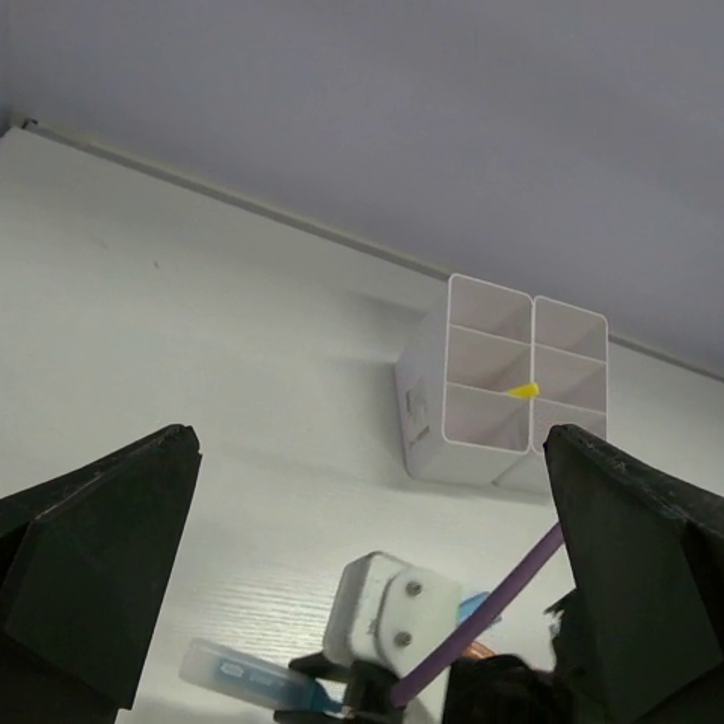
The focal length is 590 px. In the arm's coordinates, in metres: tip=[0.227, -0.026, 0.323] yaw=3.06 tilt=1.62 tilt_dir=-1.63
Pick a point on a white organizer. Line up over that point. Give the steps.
White organizer: pixel (490, 340)
Spot straight below the gripper: (172, 710)
Error right in the image ≈ 0.203 m
Error up in the image ≈ 0.306 m
Image right, in the arm's axes = (cos(yaw), sin(yaw)) = (cos(3.06), sin(3.06)) = (-0.997, 0.082)
Image up, in the arm's axes = (-sin(yaw), cos(yaw)) = (-0.082, -0.997)
Move = error right × image right + error up × image up = 0.203 × (-0.997, 0.082) + 0.306 × (-0.082, -0.997) = (-0.227, -0.288) m
Target = tip + move = (0.227, -0.026) + (-0.227, -0.288) = (0.000, -0.314) m
Length of the move = √((-0.227)² + (-0.288)²) = 0.367 m
Lined up before moving (within 0.02 m)? 0.367 ≥ 0.02, so no
